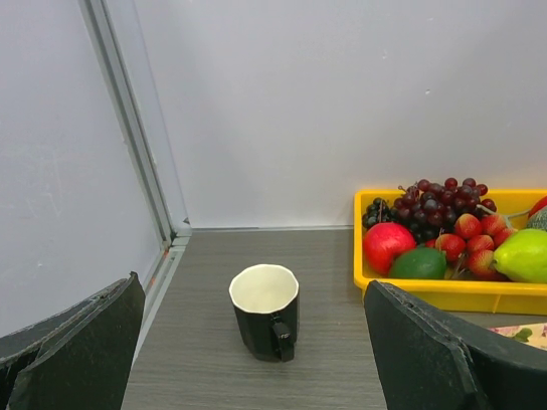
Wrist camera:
Estimate the left/right move needed to align the gripper with the black cup at x=265, y=293. Give it in m. -> right by 0.006
Where along the depth axis is the black cup at x=265, y=293, counting from the camera? Give it in m. Leave out the unit. -> 0.511
